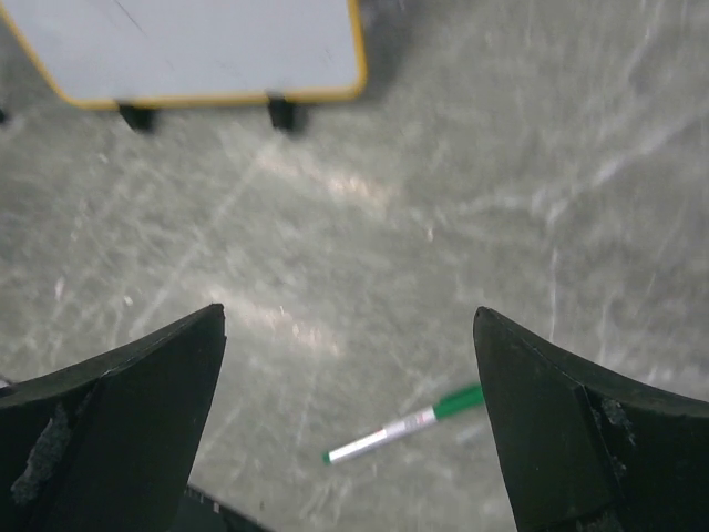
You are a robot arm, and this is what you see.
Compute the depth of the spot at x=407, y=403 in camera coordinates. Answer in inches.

13.3 in

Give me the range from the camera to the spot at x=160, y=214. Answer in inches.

15.9 in

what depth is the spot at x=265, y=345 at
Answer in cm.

37.3 cm

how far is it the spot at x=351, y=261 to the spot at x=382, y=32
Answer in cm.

18.6 cm

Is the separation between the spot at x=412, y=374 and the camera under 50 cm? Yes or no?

Yes

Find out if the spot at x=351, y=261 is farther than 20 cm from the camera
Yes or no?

Yes

